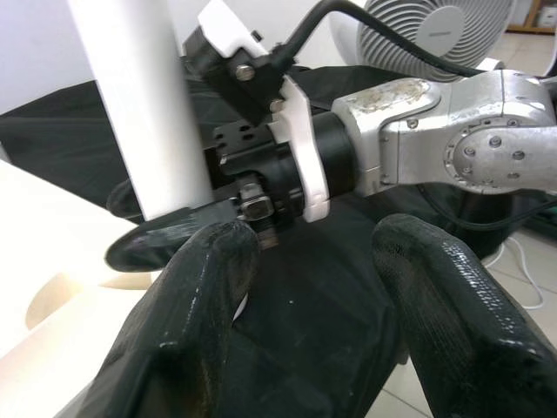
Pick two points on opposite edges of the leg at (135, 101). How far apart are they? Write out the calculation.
Actual size ≈ 3.8 cm
Opposite edges: (106, 112), (186, 85)
Apparent size = sqrt((186 - 106)^2 + (112 - 85)^2) = 84 px
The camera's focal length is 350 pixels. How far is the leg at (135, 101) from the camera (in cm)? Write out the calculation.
Depth = focal length * actual size / apparent size = 350 * 3.8 / 84 = 15.8 cm
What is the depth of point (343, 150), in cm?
18.9
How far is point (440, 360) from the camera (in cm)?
6.6
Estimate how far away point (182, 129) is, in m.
0.172
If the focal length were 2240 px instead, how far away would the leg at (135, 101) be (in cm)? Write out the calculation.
Depth = focal length * actual size / apparent size = 2240 * 3.8 / 84 = 101.3 cm
